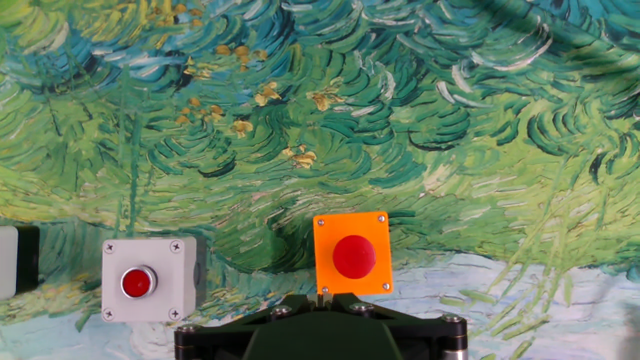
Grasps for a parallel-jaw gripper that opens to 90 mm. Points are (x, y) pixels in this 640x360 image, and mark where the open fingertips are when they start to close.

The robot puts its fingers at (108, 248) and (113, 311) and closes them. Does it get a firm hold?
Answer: No

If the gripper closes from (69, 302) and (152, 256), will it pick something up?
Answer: No

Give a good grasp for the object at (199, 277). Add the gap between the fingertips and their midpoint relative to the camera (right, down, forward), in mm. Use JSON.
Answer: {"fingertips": [[146, 230], [154, 326]], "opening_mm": 89, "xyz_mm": [-164, 87, 427]}

